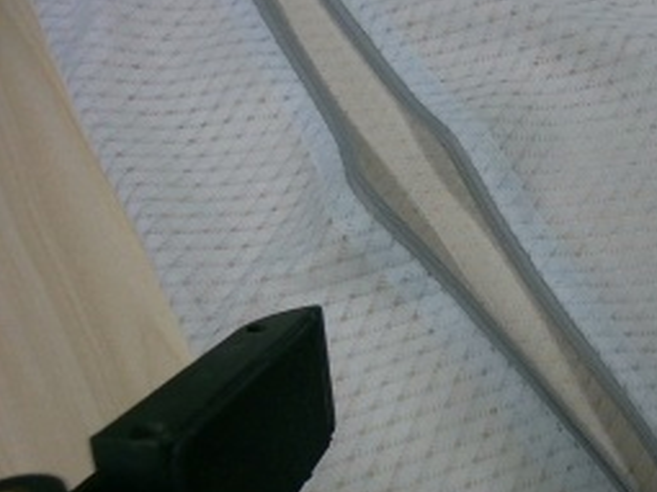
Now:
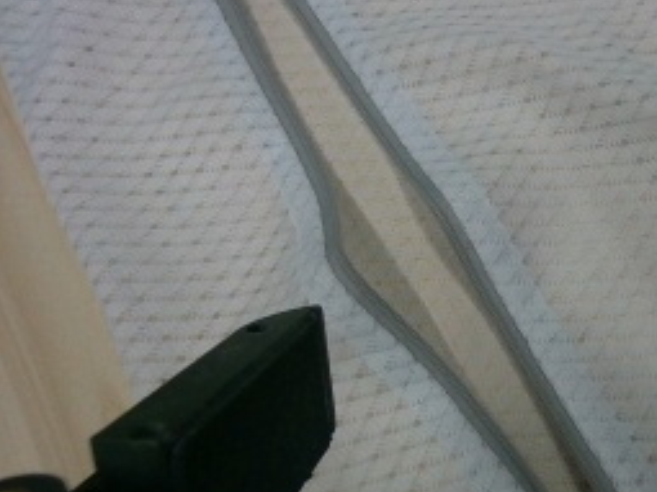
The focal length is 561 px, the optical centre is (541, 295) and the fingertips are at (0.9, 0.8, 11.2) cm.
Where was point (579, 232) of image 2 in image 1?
[573, 161]
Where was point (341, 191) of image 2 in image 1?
[356, 136]
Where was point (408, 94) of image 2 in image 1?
[414, 48]
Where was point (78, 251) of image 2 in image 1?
[119, 191]
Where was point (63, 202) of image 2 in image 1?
[104, 149]
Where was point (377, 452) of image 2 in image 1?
[397, 356]
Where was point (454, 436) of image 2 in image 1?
[466, 340]
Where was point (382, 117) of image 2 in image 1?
[391, 69]
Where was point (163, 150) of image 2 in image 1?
[193, 105]
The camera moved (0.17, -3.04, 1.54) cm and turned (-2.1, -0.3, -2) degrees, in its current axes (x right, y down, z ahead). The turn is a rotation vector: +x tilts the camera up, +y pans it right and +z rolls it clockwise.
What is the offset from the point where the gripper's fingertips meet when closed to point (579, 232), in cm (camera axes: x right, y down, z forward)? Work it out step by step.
Same point in image 1: (573, 161)
Lens distortion: small
Corrected for the turn = (573, 161) rotated by (2.1, 0.3, 2) degrees = (581, 140)
Parallax in y = 140 − 232 = -92 px
Pixels from centre = 140 − 295 = -155 px
Depth = (focal length × move down − pixels from centre × move ahead) / parallax = (561 × (-3.04) − (-155) × 1.54) / (-92) = (-1705.44 − (-238.7)) / (-92) = -1466.74 / (-92) = 15.9 cm
Right of the camera = (x − centre x) × depth / focal length = (579 − 541) × 15.9 / 561 = 1.1 cm
Down from the camera = (y − centre y) × depth / focal length = (232 − 295) × 15.9 / 561 = -1.8 cm
From the fingertips = (right, down, depth) − fingertips = (1.1, -1.8, 15.9) − (0.9, 0.8, 11.2) = (0.2, -2.6, 4.7) cm
Between the fingers? no
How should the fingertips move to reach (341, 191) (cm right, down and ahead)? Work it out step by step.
Same point in image 1: (356, 136)
Lens distortion: small
Corrected for the turn = (356, 136) rotated by (2.1, 0.3, 2) degrees = (363, 107)
Parallax in y = 107 − 191 = -84 px
Pixels from centre = 107 − 295 = -188 px
Depth = (focal length × move down − pixels from centre × move ahead) / parallax = (561 × (-3.04) − (-188) × 1.54) / (-84) = (-1705.44 − (-289.52)) / (-84) = -1415.92 / (-84) = 16.9 cm
Right of the camera = (x − centre x) × depth / focal length = (341 − 541) × 16.9 / 561 = -6.0 cm
Down from the camera = (y − centre y) × depth / focal length = (191 − 295) × 16.9 / 561 = -3.1 cm
From the fingertips = (right, down, depth) − fingertips = (-6.0, -3.1, 16.9) − (0.9, 0.8, 11.2) = (-6.9, -3.9, 5.7) cm
Between the fingers? no
